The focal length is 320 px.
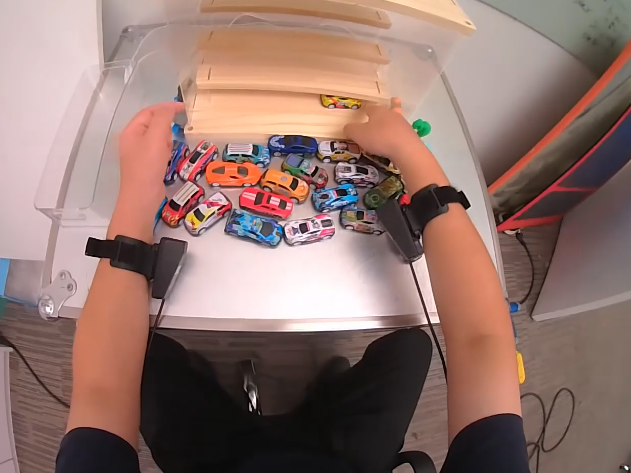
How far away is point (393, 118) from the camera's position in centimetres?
37.5

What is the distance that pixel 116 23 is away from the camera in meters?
0.48

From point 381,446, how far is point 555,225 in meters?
1.73

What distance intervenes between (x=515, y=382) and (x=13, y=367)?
1543 millimetres

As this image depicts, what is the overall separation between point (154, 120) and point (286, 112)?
0.21 m

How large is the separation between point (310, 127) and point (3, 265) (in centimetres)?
114.3

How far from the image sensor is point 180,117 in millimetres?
411

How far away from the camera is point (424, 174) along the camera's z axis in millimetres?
333

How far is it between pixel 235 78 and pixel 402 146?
0.26 m

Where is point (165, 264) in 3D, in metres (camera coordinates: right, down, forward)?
(-0.164, 0.031, 0.318)

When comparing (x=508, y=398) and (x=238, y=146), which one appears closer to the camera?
(x=508, y=398)

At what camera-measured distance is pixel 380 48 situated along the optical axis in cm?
44.0

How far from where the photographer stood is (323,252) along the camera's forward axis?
1.348 ft

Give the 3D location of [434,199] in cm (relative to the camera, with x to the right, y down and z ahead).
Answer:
(12.8, -4.0, 32.1)

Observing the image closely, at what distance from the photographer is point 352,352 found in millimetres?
1071

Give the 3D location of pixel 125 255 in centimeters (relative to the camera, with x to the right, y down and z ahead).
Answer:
(-19.8, 2.0, 28.7)

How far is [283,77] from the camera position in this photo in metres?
0.43

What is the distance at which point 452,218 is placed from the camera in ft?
1.03

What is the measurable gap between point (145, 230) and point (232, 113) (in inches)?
8.92
